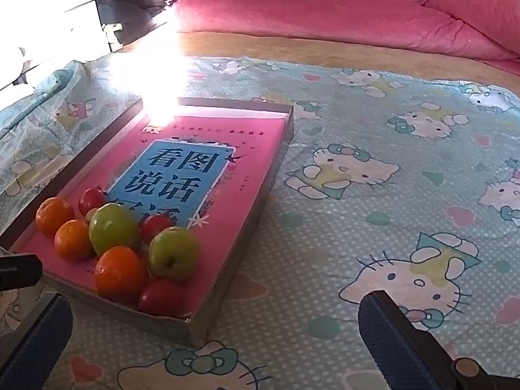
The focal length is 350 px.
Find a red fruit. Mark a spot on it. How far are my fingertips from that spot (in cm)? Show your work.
Where the fingertips would meet: at (220, 289), depth ≈ 12.9 cm
Red fruit: at (163, 297), depth ≈ 23.4 cm
Forward = object depth - fingertip depth = 23.4 - 12.9 = 10.5 cm
Right of the fingertips ≈ -3.9 cm
Down from the fingertips ≈ 3.6 cm
Straight-line distance = √(forward² + right² + down²) = √(10.5² + (-3.9)² + 3.6²) = 11.8 cm
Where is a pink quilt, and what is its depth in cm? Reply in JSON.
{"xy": [462, 0], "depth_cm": 57.8}
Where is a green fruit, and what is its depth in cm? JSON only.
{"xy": [113, 225], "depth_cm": 27.0}
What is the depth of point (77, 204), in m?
0.365
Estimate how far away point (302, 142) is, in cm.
41.0
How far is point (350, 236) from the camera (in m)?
0.290
